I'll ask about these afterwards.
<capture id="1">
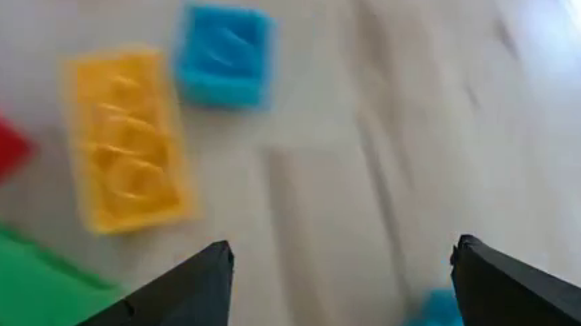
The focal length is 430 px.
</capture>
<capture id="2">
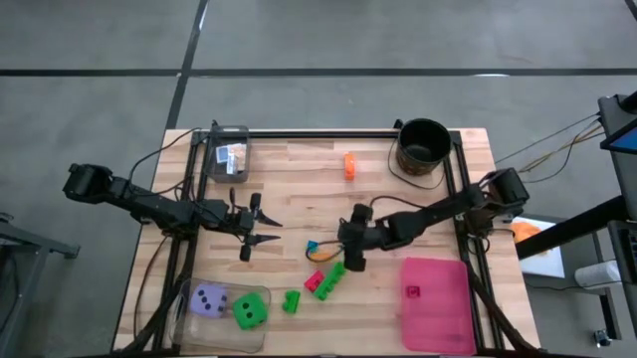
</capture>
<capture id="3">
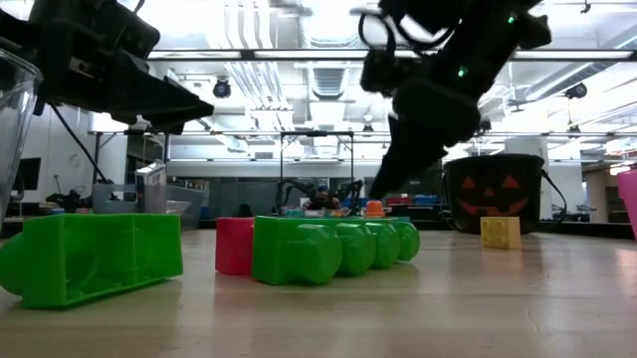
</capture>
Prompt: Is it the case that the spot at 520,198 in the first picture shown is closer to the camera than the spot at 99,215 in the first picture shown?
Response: No

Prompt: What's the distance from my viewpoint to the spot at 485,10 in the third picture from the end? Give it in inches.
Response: 8.6

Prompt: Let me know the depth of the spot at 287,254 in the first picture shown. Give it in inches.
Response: 6.6

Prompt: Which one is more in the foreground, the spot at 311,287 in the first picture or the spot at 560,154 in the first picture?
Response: spot at 311,287 in the first picture

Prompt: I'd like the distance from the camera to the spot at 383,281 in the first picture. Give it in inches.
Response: 6.6

